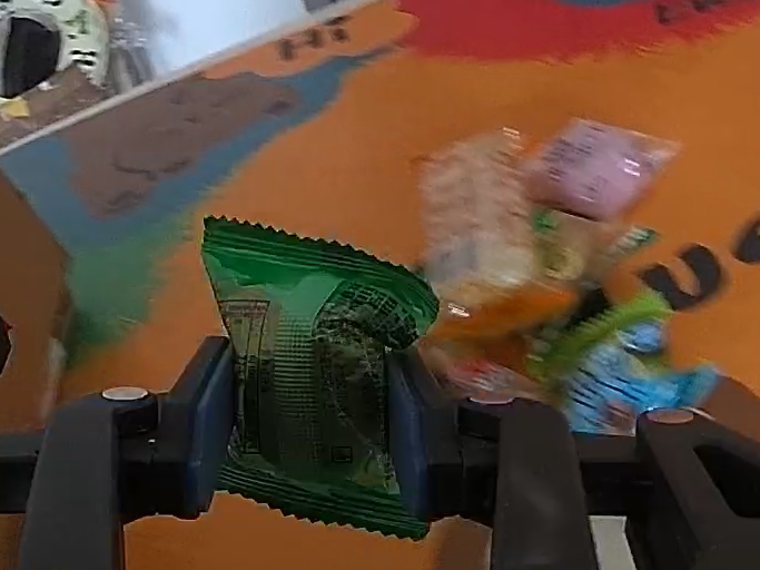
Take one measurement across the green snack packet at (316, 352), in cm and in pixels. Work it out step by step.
Real size ≈ 4.8 cm
Endpoints: (308, 518), (322, 242)
Size in the image = √((322 - 308)² + (518 - 242)²) = 276 px
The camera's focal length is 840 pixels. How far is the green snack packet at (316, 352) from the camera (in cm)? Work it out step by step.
Depth = focal length · real size / size in the image = 840 · 4.8 / 276 = 14.6 cm
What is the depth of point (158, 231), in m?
0.45
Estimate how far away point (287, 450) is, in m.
0.13
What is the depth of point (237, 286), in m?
0.14
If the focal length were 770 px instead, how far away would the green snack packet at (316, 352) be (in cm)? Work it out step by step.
Depth = focal length · real size / size in the image = 770 · 4.8 / 276 = 13.4 cm
